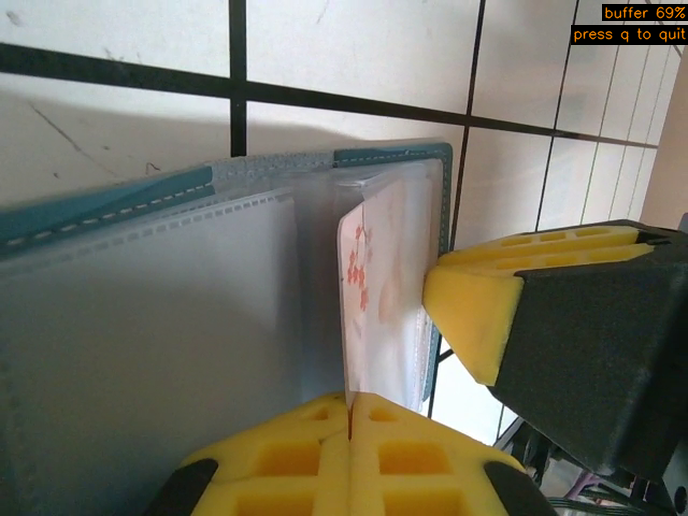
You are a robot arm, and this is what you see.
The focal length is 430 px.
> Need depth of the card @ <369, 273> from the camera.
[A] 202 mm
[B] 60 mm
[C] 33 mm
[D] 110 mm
D
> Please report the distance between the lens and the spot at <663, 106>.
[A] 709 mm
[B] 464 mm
B
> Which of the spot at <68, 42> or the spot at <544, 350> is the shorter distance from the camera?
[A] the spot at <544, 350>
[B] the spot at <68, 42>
B
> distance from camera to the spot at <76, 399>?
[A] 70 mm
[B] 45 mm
A
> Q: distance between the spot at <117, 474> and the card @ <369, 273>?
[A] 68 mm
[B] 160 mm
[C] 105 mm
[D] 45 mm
A
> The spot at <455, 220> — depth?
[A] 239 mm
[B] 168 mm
B
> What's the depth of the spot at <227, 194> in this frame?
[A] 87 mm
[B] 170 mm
A
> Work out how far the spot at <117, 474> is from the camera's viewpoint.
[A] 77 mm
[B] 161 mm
A
